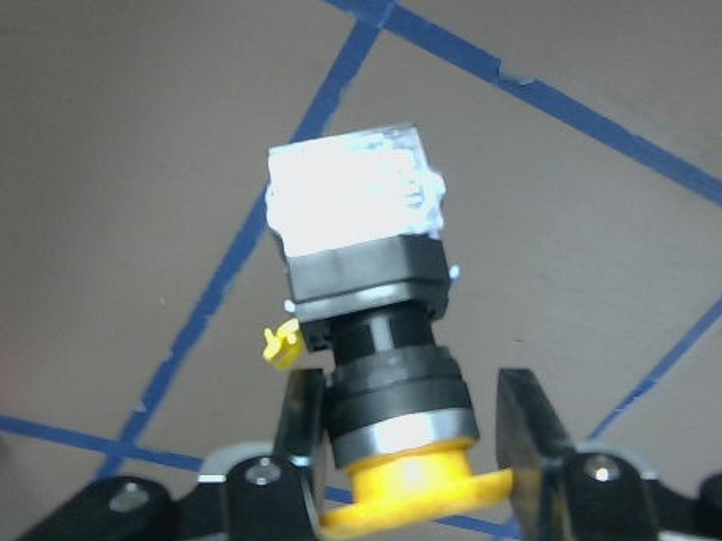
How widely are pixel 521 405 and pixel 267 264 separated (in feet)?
0.61

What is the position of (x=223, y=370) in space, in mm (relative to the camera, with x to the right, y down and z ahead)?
(-63, 46, 338)

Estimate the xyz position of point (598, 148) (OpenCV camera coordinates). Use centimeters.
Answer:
(10.1, -5.2, 30.9)

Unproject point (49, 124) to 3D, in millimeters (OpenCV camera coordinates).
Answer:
(-110, -51, 256)

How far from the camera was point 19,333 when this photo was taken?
0.999 ft

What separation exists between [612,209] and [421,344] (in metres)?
0.21

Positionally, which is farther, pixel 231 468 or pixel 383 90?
pixel 383 90

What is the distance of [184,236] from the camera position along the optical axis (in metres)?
0.29

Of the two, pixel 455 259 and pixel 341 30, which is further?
pixel 455 259

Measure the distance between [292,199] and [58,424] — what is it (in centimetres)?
23.7

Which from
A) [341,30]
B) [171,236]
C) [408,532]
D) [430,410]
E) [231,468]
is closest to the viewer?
[231,468]

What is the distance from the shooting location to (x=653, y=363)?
0.40 meters

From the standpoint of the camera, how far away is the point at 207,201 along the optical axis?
286 mm

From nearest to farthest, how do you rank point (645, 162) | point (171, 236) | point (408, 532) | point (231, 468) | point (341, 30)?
1. point (231, 468)
2. point (341, 30)
3. point (171, 236)
4. point (645, 162)
5. point (408, 532)

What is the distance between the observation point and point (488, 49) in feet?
0.89

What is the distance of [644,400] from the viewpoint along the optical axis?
0.41 meters

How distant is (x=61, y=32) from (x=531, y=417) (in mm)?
198

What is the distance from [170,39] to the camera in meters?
0.25

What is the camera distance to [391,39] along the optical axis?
10.34 inches

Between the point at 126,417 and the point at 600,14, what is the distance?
0.27 m

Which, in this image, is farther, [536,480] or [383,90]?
[383,90]

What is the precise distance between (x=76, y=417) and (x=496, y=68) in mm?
240

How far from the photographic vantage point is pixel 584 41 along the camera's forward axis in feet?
0.91
